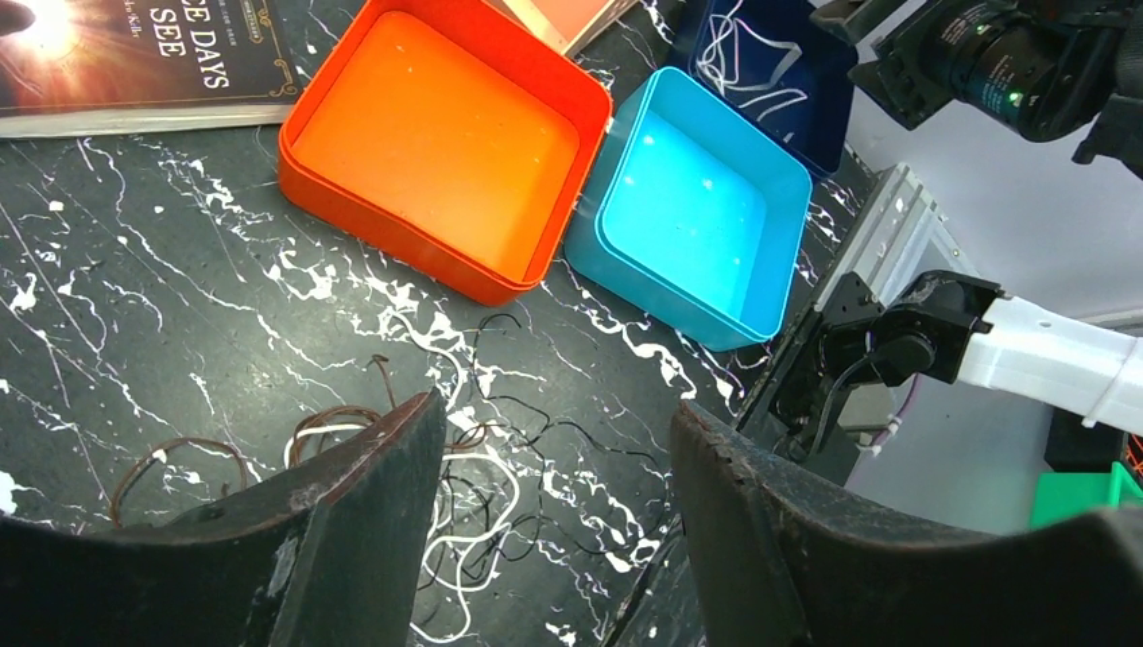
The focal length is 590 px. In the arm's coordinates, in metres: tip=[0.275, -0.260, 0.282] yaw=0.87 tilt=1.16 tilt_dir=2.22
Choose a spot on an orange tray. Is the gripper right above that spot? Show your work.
Orange tray: at (446, 124)
Where the gripper would land: (370, 439)
Offset right in the image ~ 0.038 m
Offset up in the image ~ 0.236 m
Image right, in the arm's axes = (cos(yaw), sin(yaw)) = (cos(0.87), sin(0.87)) = (0.645, 0.764)
Image up, in the arm's axes = (-sin(yaw), cos(yaw)) = (-0.764, 0.645)
Move = offset right * image right + offset up * image up = 0.038 * (0.645, 0.764) + 0.236 * (-0.764, 0.645) = (-0.156, 0.181) m
Goal = tip + move = (0.275, -0.260) + (-0.156, 0.181) = (0.119, -0.079) m
Distance to move = sqrt((-0.156)**2 + 0.181**2) = 0.239 m
Lined up (within 0.02 m)? 0.239 >= 0.02, so no
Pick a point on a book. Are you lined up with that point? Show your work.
Book: at (116, 66)
Where the gripper would land: (370, 439)
Offset right in the image ~ -0.166 m
Offset up in the image ~ 0.213 m
Image right, in the arm's axes = (cos(yaw), sin(yaw)) = (cos(0.87), sin(0.87)) = (0.645, 0.764)
Image up, in the arm's axes = (-sin(yaw), cos(yaw)) = (-0.764, 0.645)
Move = offset right * image right + offset up * image up = -0.166 * (0.645, 0.764) + 0.213 * (-0.764, 0.645) = (-0.270, 0.011) m
Goal = tip + move = (0.275, -0.260) + (-0.270, 0.011) = (0.005, -0.249) m
Distance to move = sqrt((-0.270)**2 + 0.011**2) = 0.270 m
Lined up (within 0.02 m)? 0.270 >= 0.02, so no
